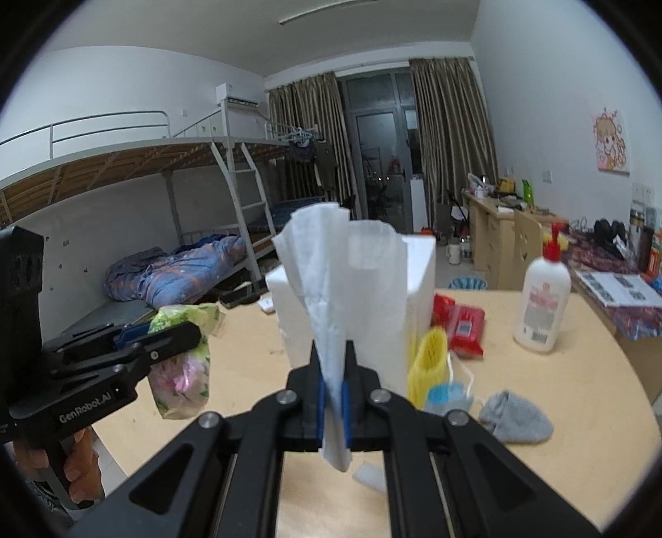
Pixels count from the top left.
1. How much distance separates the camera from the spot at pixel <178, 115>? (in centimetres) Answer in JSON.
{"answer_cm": 204.4}
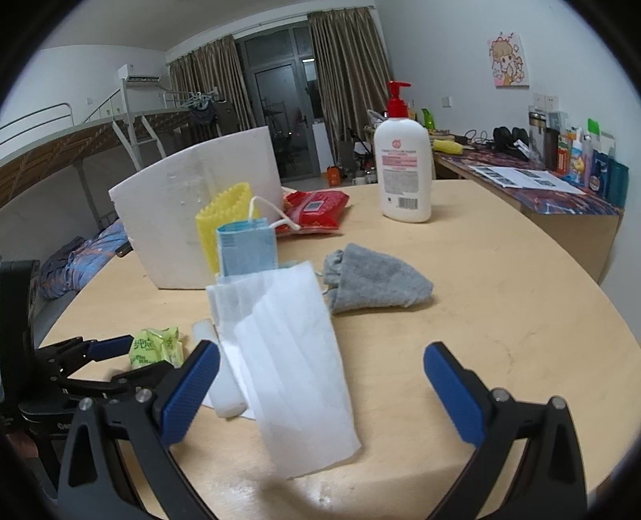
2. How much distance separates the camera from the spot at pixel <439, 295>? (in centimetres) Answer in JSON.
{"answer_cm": 20.3}
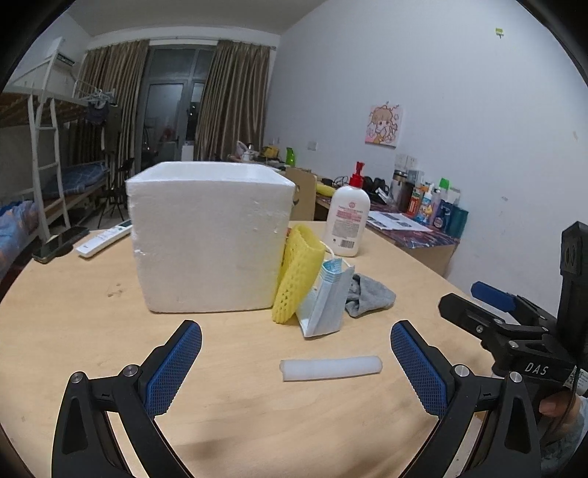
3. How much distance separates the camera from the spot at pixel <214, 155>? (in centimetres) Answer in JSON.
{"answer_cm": 303.7}
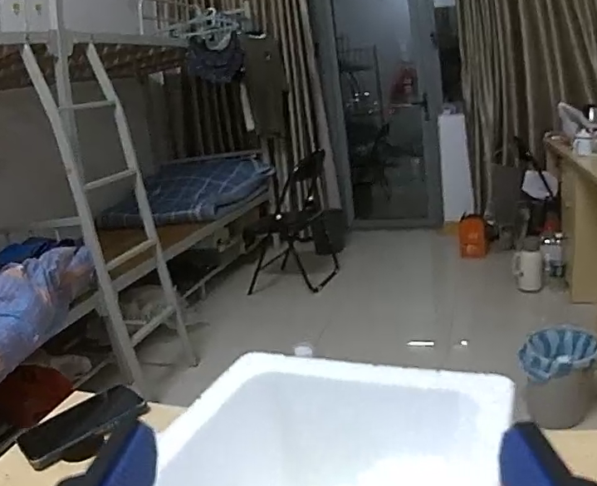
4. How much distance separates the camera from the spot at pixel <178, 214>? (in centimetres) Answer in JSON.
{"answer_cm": 305.8}
